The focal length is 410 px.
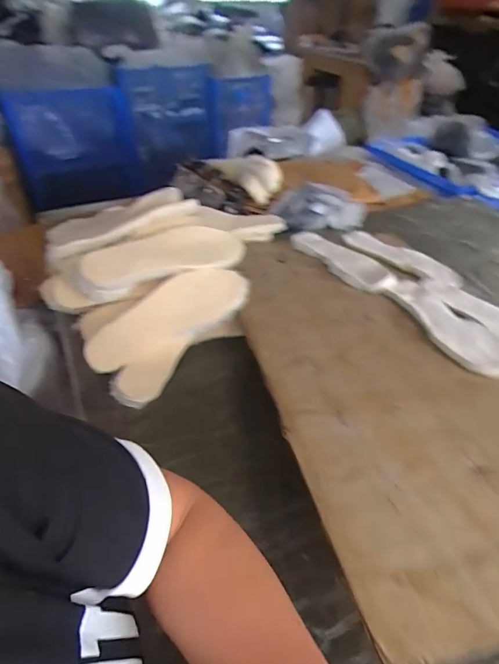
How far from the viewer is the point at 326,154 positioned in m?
1.590

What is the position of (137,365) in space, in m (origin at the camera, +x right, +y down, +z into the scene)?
(-0.179, 0.054, 0.648)

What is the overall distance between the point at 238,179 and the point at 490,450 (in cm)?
80.6

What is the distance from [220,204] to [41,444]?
85.8 centimetres

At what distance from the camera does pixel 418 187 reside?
132.2 cm

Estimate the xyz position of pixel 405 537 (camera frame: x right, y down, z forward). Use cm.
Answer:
(14.7, 19.3, 38.2)

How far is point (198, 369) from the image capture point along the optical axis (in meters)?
0.677

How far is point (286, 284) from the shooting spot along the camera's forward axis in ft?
2.592

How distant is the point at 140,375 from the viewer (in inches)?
25.42

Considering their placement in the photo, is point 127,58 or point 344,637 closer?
point 344,637

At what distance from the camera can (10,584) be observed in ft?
0.697

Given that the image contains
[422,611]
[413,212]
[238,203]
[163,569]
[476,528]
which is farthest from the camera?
[413,212]

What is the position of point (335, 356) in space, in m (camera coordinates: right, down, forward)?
(0.134, 0.038, 0.630)

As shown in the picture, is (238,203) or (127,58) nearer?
(238,203)

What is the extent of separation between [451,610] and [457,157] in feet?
4.983

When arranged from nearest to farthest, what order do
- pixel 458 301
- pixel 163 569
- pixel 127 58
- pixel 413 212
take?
1. pixel 163 569
2. pixel 458 301
3. pixel 413 212
4. pixel 127 58

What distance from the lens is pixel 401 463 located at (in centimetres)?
45.0

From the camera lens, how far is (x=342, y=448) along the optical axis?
0.463 meters

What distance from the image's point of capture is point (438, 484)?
432 mm

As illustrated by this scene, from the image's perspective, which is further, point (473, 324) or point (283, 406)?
point (473, 324)

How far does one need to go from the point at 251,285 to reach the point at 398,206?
71.3 cm

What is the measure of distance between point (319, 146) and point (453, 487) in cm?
148.6

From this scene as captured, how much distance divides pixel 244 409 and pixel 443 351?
32.2 cm
